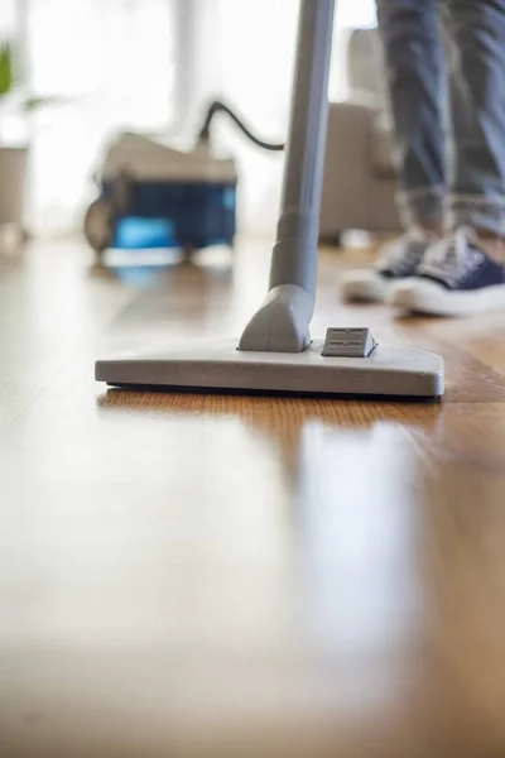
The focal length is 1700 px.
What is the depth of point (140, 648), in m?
1.321
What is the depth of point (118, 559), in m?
1.411
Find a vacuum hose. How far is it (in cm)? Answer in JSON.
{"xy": [239, 123], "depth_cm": 365.1}
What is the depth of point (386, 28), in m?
2.624
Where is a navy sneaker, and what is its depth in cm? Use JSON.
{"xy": [386, 268], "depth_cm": 270.7}
